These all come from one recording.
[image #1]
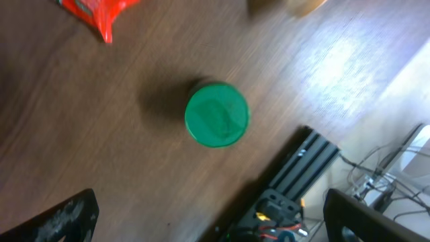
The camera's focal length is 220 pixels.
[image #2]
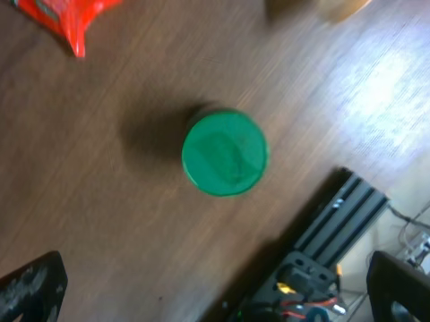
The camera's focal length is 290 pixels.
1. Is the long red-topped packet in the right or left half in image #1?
left
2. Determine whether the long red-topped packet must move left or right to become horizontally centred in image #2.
right
